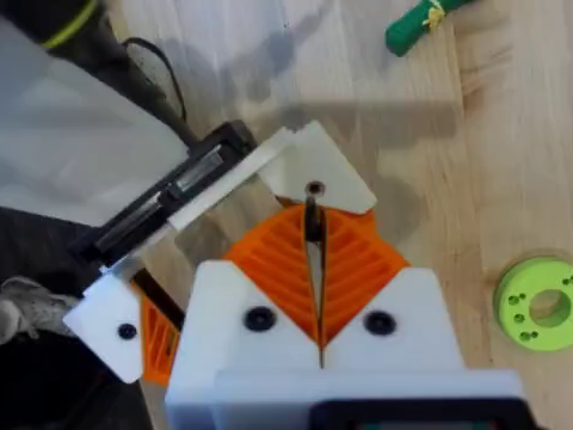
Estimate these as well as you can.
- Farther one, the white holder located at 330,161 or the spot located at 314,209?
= white holder
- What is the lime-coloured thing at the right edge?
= It is a round, flat part with a hole in the middle and smaller holes around it.
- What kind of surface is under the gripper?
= A light wooden surface
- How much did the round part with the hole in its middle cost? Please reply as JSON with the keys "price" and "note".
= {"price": null, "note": "The photo doesn't show what it cost."}
